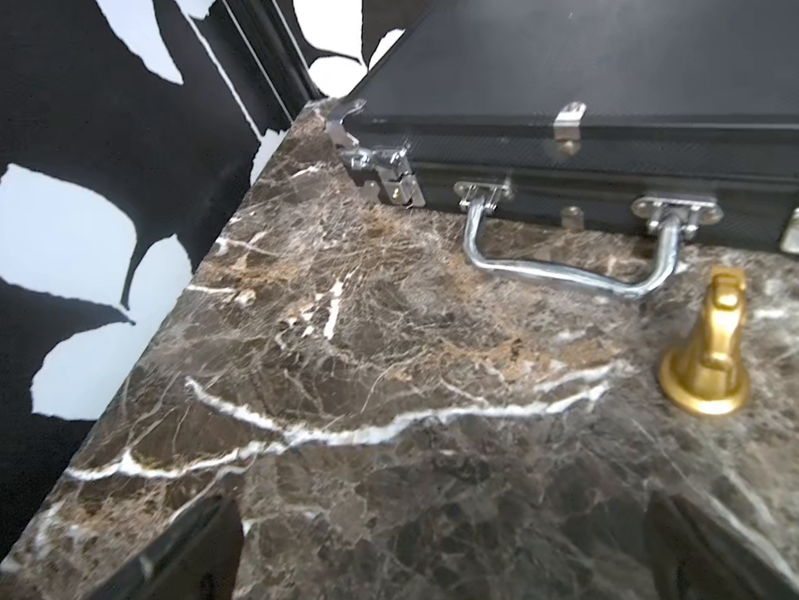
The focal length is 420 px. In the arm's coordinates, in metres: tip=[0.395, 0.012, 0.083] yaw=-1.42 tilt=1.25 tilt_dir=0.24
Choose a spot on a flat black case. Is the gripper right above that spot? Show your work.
Flat black case: pixel (696, 53)
Spot straight below the gripper: (494, 581)
Gap right in the picture: about 0.121 m
Gap up in the picture: about 0.170 m
Picture right, in the arm's axes = (cos(yaw), sin(yaw)) = (cos(-1.42), sin(-1.42)) = (0.150, -0.989)
Picture up, in the arm's axes = (-sin(yaw), cos(yaw)) = (0.989, 0.150)
Move = gap right * picture right + gap up * picture up = 0.121 * (0.150, -0.989) + 0.170 * (0.989, 0.150) = (0.186, -0.094) m
Goal = tip + move = (0.395, 0.012) + (0.186, -0.094) = (0.581, -0.082) m
Length of the move = sqrt(0.186^2 + (-0.094)^2) = 0.208 m
Lined up (within 0.02 m)? 0.208 >= 0.02, so no
